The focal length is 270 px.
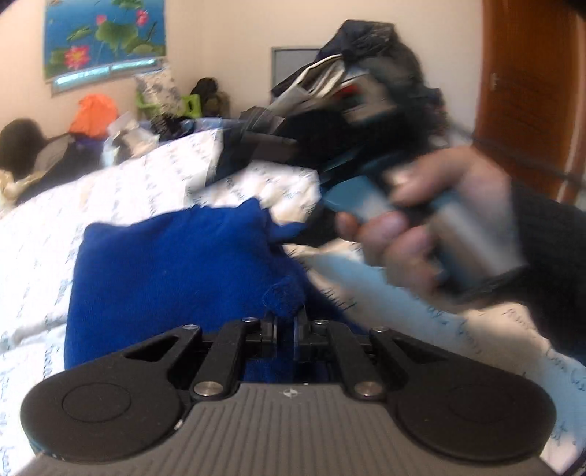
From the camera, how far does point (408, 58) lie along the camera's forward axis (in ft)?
4.477

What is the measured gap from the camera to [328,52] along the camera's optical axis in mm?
1468

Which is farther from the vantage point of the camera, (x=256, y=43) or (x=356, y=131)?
(x=256, y=43)

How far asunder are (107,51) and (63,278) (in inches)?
93.63

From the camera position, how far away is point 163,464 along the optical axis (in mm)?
35

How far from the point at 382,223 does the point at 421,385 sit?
0.343ft

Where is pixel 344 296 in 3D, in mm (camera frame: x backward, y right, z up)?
(-236, 49, -41)

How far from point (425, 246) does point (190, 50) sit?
120.62 inches

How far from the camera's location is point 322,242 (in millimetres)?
251

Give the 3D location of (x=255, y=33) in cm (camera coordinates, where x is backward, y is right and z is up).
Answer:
(-196.4, -30.4, 199.2)

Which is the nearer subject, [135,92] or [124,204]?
[124,204]

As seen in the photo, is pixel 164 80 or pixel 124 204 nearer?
pixel 124 204

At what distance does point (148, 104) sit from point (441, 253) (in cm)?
251.9

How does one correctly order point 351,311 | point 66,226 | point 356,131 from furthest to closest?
point 66,226 → point 351,311 → point 356,131

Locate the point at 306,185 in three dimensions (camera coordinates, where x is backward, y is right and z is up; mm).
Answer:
(-426, 28, 100)

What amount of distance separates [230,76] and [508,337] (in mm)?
2954

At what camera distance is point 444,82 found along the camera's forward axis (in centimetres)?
147.6

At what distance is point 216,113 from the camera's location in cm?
236.7

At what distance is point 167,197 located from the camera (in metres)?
0.408

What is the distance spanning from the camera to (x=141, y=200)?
1.348 feet

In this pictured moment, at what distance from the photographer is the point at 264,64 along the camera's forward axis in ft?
6.976

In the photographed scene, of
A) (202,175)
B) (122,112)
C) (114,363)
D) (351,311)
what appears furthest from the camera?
(122,112)

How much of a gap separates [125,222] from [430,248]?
387 millimetres
